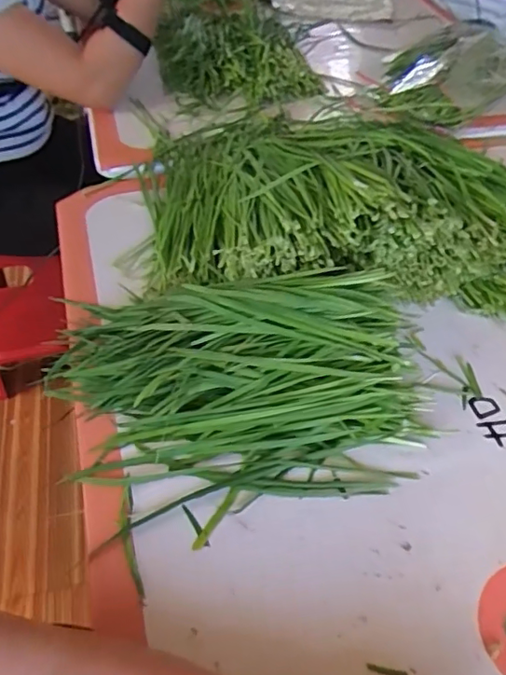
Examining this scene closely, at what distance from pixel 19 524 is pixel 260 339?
960 mm

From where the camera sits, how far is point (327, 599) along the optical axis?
0.398 m

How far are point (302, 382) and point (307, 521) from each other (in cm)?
11.2

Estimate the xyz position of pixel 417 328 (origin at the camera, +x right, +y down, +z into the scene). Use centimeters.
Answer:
(17.3, -0.9, 57.1)

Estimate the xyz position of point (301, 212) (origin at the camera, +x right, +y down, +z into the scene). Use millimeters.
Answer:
(48, -124, 538)

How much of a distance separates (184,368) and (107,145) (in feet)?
1.548

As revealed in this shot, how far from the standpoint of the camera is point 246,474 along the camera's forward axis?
1.492 feet

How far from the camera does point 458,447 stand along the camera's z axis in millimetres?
478

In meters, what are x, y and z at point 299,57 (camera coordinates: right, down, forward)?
(0.077, -0.461, 0.893)

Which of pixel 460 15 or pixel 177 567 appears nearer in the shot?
pixel 177 567

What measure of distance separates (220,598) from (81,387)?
22.7 centimetres

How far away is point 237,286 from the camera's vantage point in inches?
19.76

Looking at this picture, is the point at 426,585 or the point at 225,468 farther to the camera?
the point at 225,468

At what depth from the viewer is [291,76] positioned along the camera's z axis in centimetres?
88.1

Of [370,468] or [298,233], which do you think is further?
[298,233]

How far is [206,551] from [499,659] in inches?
8.55

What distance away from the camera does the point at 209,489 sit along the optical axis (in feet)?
1.462

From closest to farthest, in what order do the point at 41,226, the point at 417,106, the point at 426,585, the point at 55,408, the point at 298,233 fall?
1. the point at 426,585
2. the point at 298,233
3. the point at 417,106
4. the point at 41,226
5. the point at 55,408

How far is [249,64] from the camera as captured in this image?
0.850m

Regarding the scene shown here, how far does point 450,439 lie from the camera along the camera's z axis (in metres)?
0.481

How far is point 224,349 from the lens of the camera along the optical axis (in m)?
0.482

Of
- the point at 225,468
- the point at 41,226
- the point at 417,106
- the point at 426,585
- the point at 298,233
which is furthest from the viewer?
the point at 41,226

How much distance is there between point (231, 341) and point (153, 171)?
37.6 cm
